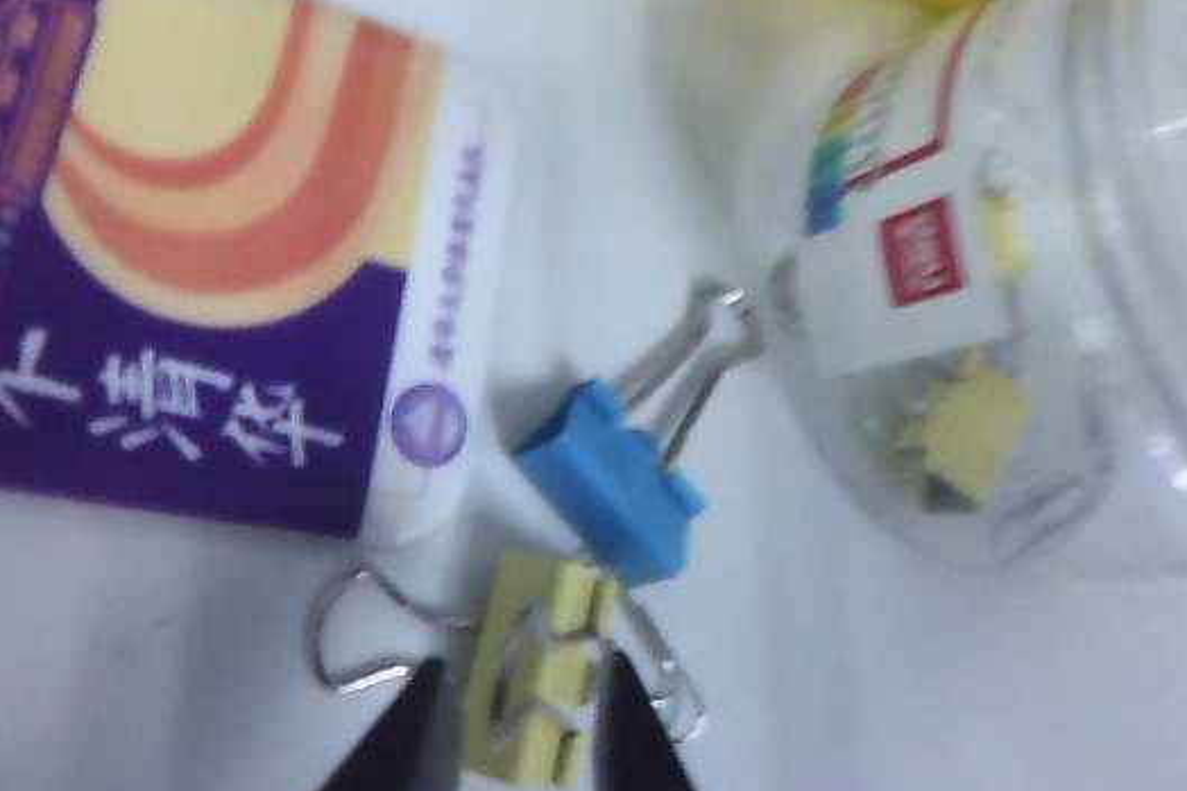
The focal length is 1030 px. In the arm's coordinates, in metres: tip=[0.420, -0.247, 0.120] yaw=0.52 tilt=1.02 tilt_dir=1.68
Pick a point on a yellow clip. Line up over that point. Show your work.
Yellow clip: at (533, 672)
Where the gripper would land: (385, 685)
Offset right in the image ≈ 0.013 m
Offset up in the image ≈ 0.002 m
Image right, in the arm's axes = (cos(yaw), sin(yaw)) = (cos(0.52), sin(0.52)) = (0.868, 0.497)
Image up, in the arm's axes = (-sin(yaw), cos(yaw)) = (-0.497, 0.868)
Move = offset right × image right + offset up × image up = 0.013 × (0.868, 0.497) + 0.002 × (-0.497, 0.868) = (0.010, 0.008) m
Target = tip + move = (0.420, -0.247) + (0.010, 0.008) = (0.430, -0.239) m
Distance to move = √(0.010² + 0.008²) = 0.013 m
Lined up before moving (within 0.02 m)? 0.013 < 0.02, so yes
